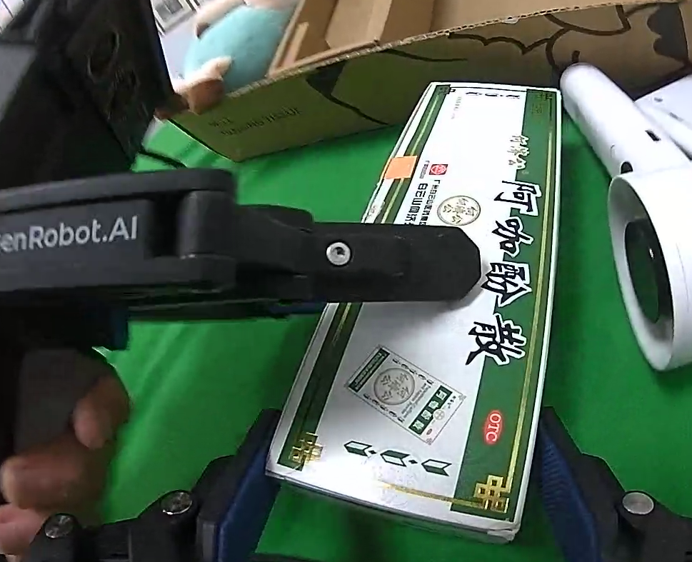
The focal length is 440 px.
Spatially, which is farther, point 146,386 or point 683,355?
point 146,386

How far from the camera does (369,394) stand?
0.10m

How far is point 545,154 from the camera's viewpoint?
0.415 feet

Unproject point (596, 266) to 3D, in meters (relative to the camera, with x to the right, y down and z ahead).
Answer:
(0.081, -0.005, 0.126)

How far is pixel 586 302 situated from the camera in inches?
4.79

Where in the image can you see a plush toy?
[249,17]

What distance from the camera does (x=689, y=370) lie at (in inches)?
3.62

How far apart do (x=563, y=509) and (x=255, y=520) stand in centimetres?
6.5

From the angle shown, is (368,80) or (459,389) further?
(368,80)

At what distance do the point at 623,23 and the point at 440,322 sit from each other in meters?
0.14

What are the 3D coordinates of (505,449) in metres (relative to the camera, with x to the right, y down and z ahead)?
(0.034, 0.037, 0.085)

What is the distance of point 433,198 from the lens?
0.13 metres

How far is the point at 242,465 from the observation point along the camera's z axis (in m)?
0.09

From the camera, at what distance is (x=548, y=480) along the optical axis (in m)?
0.08

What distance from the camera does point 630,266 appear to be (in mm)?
109

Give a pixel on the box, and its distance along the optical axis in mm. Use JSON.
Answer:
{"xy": [436, 342], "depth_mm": 100}

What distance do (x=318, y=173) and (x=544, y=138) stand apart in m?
0.12

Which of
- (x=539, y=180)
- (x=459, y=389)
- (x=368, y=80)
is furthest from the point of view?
(x=368, y=80)

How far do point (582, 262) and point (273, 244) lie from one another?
10.3 cm
